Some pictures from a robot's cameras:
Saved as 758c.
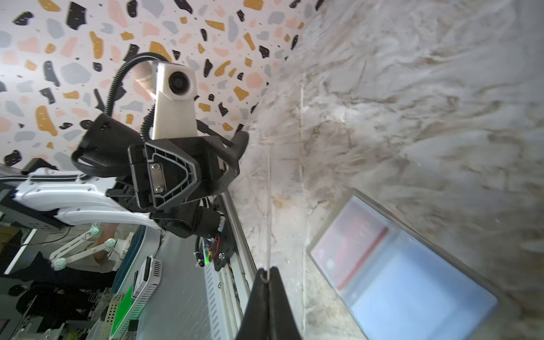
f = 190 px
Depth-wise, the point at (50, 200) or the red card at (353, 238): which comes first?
the red card at (353, 238)
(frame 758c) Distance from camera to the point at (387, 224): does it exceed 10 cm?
yes
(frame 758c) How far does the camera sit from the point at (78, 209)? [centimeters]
34 cm
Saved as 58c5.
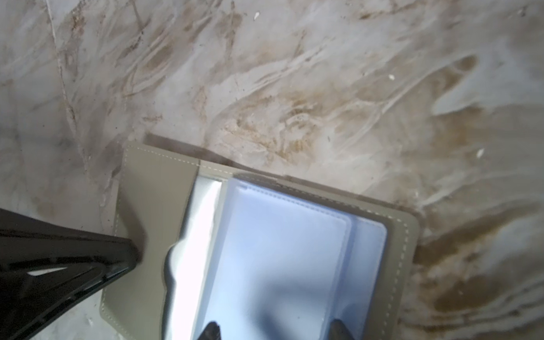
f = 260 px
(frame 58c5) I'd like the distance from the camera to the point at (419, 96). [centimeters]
10 cm
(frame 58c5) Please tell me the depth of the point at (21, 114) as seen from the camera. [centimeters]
26 cm
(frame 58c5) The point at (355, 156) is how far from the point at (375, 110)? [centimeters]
2 cm
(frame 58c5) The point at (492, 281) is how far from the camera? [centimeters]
8 cm
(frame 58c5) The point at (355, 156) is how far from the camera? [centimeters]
11 cm
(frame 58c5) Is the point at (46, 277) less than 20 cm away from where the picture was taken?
yes
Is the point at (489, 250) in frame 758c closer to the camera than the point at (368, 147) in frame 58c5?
no
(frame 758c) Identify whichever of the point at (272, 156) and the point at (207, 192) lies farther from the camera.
the point at (272, 156)
